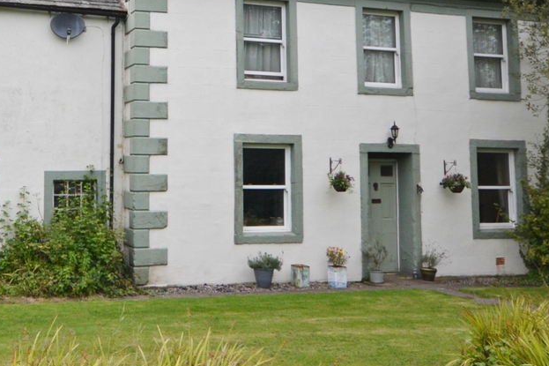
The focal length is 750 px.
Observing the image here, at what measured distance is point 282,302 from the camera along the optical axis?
12.1m

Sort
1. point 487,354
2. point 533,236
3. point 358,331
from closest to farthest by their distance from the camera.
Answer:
point 487,354 < point 358,331 < point 533,236

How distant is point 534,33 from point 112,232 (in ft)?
29.4

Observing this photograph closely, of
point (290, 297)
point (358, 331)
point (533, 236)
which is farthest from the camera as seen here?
point (533, 236)

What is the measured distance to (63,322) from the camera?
9.93 m

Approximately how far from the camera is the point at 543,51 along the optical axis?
15920 millimetres

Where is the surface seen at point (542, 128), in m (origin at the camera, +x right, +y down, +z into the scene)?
(5.68, -1.19, 16.30)

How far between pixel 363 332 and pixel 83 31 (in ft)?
24.7

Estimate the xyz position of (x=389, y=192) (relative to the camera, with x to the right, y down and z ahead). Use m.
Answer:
(2.31, 0.17, 15.35)

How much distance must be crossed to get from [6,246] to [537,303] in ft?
28.1

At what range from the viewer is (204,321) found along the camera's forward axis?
33.7 feet

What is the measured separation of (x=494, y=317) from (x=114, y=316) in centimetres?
513

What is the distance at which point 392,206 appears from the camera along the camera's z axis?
1541 centimetres

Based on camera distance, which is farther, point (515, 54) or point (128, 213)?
point (515, 54)

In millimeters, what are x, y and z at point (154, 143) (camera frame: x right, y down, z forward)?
(-2104, -699, 13052)

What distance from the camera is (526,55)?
15504 millimetres

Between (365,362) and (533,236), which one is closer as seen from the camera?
(365,362)

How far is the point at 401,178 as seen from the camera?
15.4 meters

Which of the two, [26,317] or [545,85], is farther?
[545,85]

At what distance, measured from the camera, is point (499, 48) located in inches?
638

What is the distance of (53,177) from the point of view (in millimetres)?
13349

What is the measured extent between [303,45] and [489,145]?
4.56 meters

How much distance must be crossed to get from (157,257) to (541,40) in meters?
8.64
